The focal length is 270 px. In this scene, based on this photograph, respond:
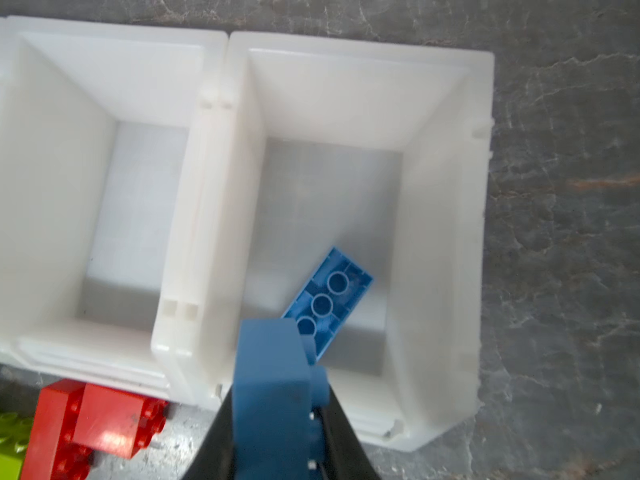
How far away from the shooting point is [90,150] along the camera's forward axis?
16.8 cm

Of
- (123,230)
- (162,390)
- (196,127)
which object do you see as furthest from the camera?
(123,230)

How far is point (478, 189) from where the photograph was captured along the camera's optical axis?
0.392ft

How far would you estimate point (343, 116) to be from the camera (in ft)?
0.539

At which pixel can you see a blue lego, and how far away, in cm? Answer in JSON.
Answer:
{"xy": [267, 374], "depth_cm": 7.9}

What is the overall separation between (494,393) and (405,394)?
8.1 cm

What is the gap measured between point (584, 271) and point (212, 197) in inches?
9.38

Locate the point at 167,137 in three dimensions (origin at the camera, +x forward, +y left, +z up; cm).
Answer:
(19.1, 11.7, 7.3)

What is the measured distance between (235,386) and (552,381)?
210 mm

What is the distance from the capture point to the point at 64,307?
0.533ft

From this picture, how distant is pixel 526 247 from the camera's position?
0.202 m

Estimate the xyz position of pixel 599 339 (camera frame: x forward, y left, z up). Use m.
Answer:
(0.197, -0.174, -0.059)

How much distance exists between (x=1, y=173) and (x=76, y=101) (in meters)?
0.064

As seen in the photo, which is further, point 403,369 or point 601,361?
point 601,361

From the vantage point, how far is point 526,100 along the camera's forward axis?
21.5cm

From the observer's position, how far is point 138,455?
0.168 metres

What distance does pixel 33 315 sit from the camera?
0.461 feet
